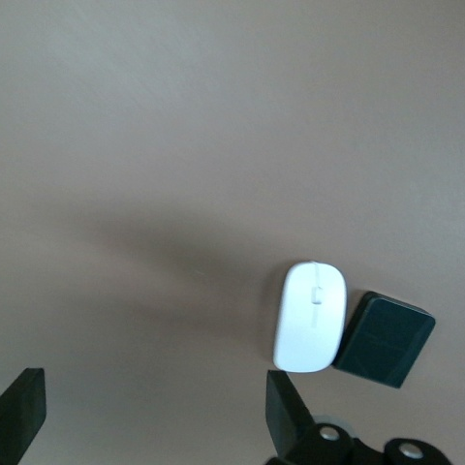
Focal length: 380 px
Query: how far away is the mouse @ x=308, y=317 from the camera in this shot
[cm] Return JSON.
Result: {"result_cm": 34.6}
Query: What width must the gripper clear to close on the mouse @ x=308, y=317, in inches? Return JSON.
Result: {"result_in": 2.4}
